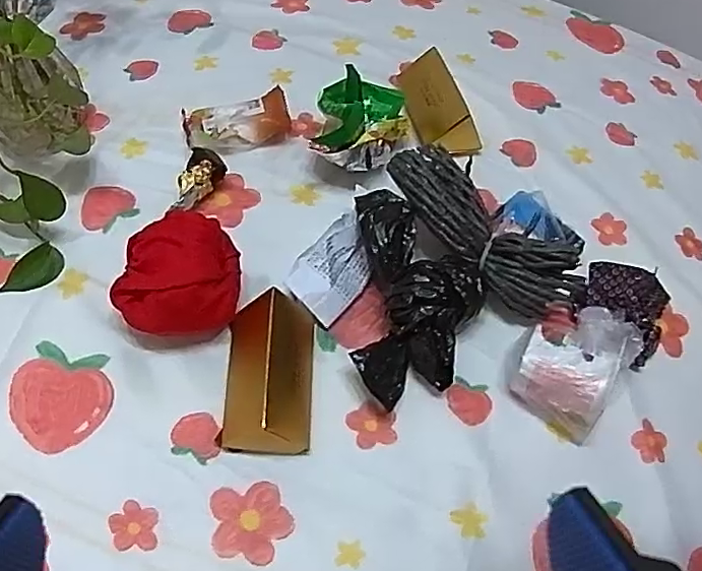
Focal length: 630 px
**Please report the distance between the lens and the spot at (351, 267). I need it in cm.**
Close to 45 centimeters.

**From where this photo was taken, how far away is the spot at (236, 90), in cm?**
Estimated at 57 centimeters.

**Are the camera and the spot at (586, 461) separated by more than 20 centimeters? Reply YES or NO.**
YES

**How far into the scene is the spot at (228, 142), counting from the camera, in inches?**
21 inches, roughly.

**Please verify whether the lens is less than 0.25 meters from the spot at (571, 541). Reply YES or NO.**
YES

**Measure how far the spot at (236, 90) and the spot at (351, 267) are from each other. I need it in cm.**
That's roughly 24 centimeters.

